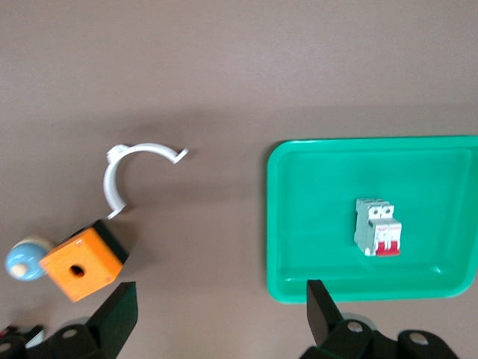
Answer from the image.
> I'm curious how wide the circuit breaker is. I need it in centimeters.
~6.7 cm
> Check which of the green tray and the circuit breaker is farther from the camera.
the green tray
